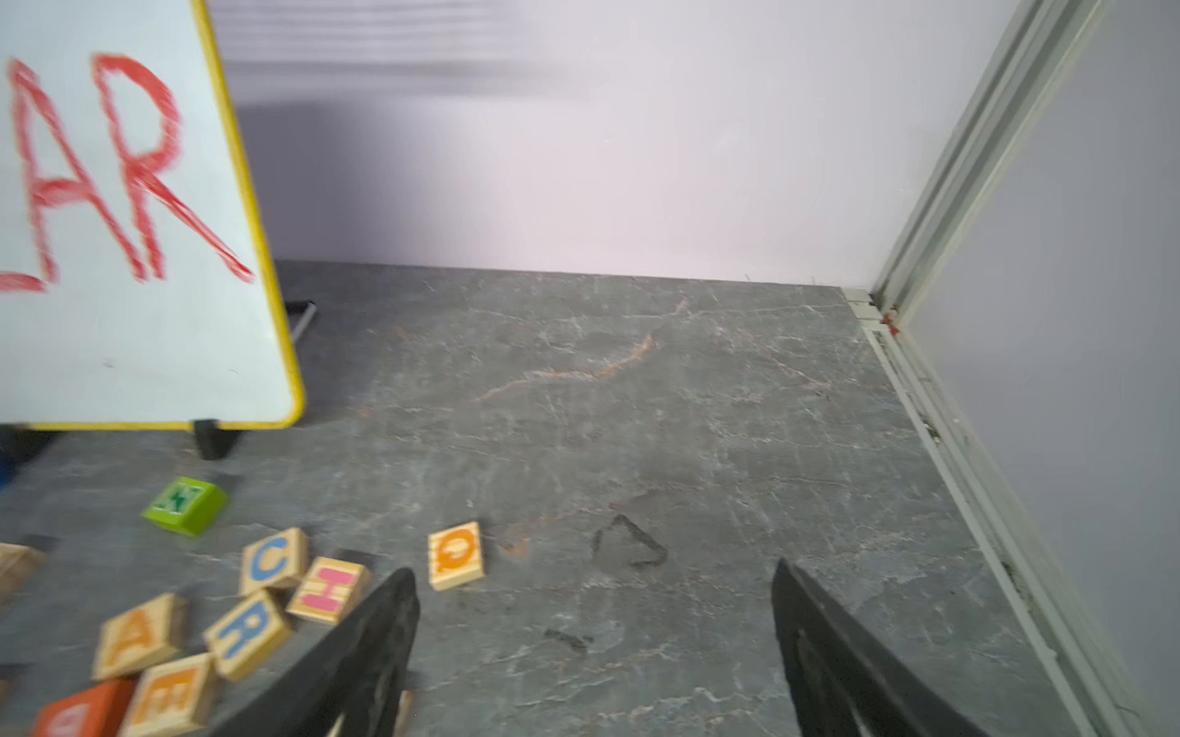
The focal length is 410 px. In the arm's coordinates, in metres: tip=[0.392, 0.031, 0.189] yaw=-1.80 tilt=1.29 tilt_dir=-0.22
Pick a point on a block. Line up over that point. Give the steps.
Block: pixel (138, 634)
Where the gripper would land: (602, 732)
Gap right in the picture: about -0.262 m
Gap up in the picture: about 0.035 m
Picture right, in the arm's axes = (cos(yaw), sin(yaw)) = (cos(-1.80), sin(-1.80)) = (-0.227, -0.974)
Picture up, in the arm's axes = (-sin(yaw), cos(yaw)) = (0.974, -0.227)
Move = gap right * picture right + gap up * picture up = -0.262 * (-0.227, -0.974) + 0.035 * (0.974, -0.227) = (0.094, 0.247) m
Goal = tip + move = (0.392, 0.031) + (0.094, 0.247) = (0.486, 0.278) m
Length of the move = sqrt(0.094^2 + 0.247^2) = 0.264 m
Lined up before the move (within 0.02 m)? 0.264 >= 0.02, so no
